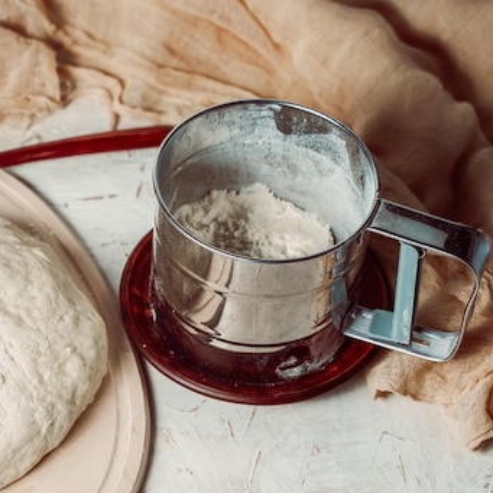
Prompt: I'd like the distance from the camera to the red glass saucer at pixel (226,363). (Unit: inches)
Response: 28.9

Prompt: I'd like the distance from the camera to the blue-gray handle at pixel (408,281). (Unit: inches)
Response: 27.9

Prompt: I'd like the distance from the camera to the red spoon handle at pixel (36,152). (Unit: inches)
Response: 32.5

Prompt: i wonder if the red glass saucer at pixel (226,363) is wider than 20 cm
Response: No.

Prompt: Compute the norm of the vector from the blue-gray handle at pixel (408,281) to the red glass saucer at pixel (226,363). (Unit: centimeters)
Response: 9.3

